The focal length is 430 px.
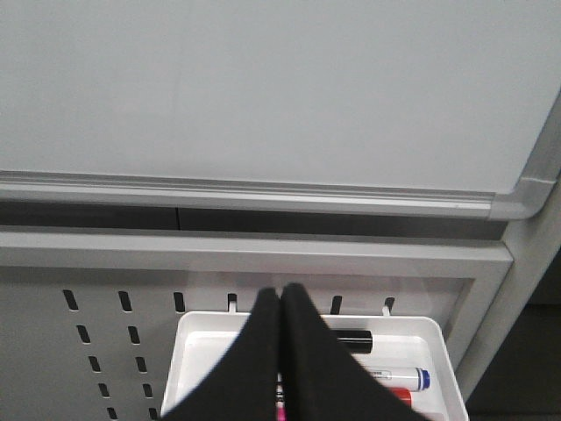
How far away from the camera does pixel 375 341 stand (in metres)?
0.352

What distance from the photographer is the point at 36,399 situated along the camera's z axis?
15.90 inches

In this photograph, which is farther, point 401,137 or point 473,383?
point 473,383

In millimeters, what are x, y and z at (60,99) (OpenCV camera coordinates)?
(-115, -52, 222)

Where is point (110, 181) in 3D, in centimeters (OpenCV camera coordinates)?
(-10.3, -1.1, 25.5)

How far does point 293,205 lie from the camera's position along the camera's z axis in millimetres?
264

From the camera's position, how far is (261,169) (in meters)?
0.252

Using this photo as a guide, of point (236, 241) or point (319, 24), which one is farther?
point (236, 241)

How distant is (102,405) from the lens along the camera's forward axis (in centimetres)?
41.1

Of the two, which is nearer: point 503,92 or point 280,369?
point 280,369

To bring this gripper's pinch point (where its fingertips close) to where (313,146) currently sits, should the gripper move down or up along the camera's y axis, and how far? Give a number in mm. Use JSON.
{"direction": "up", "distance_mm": 63}

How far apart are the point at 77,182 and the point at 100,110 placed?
0.052m

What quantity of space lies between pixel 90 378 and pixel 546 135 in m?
0.401

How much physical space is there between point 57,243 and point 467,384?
14.04 inches

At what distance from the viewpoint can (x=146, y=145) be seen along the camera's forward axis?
23.9 centimetres

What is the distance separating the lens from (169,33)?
0.203m

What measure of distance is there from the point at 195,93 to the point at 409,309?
24.2cm

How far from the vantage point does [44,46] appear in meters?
0.205

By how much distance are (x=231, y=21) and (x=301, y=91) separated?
1.91 inches

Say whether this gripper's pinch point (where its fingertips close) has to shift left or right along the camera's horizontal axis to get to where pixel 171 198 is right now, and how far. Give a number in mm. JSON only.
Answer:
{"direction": "left", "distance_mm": 68}

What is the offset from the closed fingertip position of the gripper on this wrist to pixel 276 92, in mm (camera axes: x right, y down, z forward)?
(-4, -88, 106)

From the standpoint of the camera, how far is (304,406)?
64 millimetres

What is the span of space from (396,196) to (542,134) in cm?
8.9

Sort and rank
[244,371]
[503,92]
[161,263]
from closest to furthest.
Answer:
[244,371], [503,92], [161,263]

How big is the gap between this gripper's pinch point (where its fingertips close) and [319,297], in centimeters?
22.5

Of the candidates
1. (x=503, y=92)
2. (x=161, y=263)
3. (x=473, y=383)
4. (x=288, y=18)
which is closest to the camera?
(x=288, y=18)

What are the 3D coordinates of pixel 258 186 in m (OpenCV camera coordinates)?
(-0.016, -0.009, 0.260)
